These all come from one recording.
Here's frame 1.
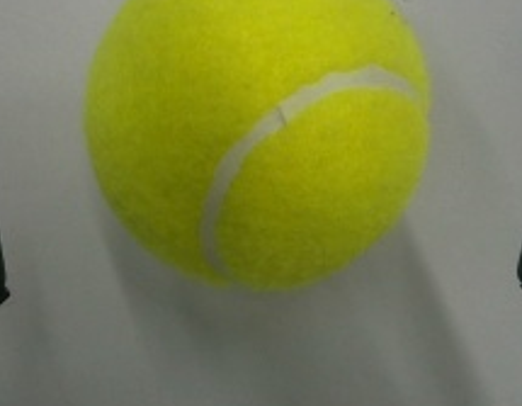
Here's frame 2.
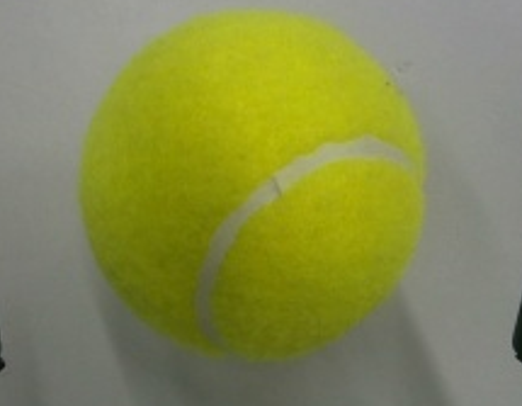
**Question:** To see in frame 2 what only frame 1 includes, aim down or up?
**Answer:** down

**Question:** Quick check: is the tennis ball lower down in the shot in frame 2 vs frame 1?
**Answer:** yes

